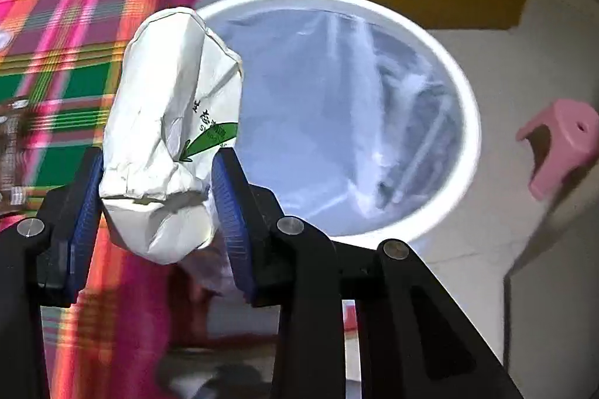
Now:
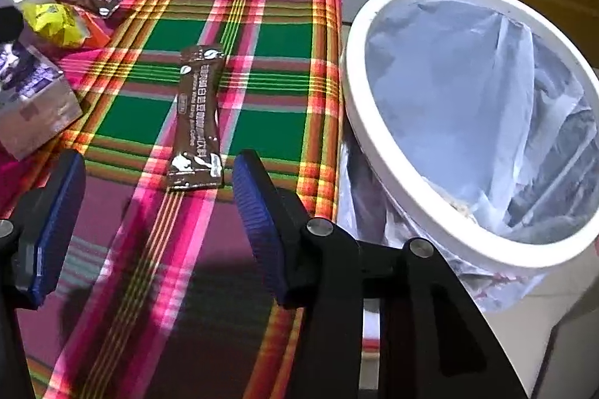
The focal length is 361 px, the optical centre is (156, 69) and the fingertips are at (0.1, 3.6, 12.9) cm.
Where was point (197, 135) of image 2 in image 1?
[5, 173]
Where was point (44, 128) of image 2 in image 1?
out of view
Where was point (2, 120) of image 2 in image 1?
out of view
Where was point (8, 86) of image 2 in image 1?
out of view
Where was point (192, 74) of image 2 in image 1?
[6, 122]
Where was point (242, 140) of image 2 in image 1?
[42, 173]
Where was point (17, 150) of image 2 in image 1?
out of view
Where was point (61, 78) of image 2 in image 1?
out of view
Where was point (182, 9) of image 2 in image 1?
[10, 65]
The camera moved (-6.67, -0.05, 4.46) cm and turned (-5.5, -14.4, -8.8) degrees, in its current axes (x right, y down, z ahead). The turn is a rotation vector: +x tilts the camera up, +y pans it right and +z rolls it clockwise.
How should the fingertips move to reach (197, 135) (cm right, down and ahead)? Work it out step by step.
Same point in image 1: (5, 173)
Lens distortion: too large to triangulate
Estimated depth ≈ 18.1 cm
Right of the camera = (x - centre x) * depth / focal length = (197 - 156) * 18.1 / 361 = 2.1 cm
Down from the camera = (y - centre y) * depth / focal length = (135 - 69) * 18.1 / 361 = 3.3 cm
Offset = (right, down, depth) - fingertips = (2.1, 3.3, 18.1) - (0.1, 3.6, 12.9) = (2.0, -0.3, 5.2) cm
Between the fingers? no
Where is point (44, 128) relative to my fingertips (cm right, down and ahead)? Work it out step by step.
Same point in image 1: out of view, so can't triangulate
Estimated depth ≈ 19.8 cm
Right of the camera ≈ -6.4 cm
Down from the camera ≈ 3.4 cm
Offset = (right, down, depth) - fingertips = (-6.4, 3.4, 19.8) - (0.1, 3.6, 12.9) = (-6.5, -0.2, 6.9) cm
Between the fingers? no
